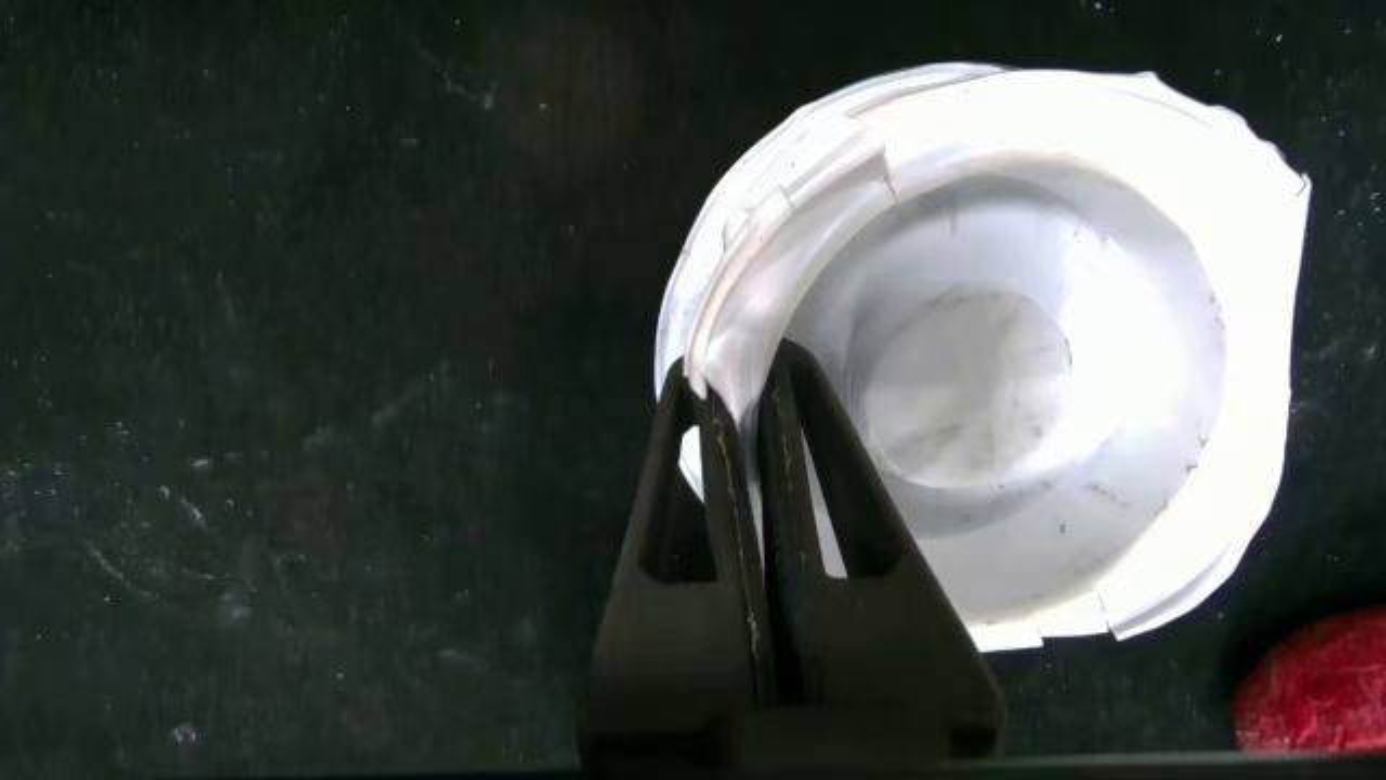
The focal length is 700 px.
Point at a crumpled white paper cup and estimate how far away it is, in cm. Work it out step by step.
Location: (1018, 371)
Edges: (785, 124), (1268, 508)
Apparent size = √((1268 − 785)² + (508 − 124)²) = 617 px
Physical size ≈ 10.6 cm
Depth = focal length × physical size ÷ apparent size = 700 × 10.6 ÷ 617 = 12.0 cm
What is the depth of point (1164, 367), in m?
0.121
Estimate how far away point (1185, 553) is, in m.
0.121
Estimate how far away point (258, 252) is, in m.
0.119
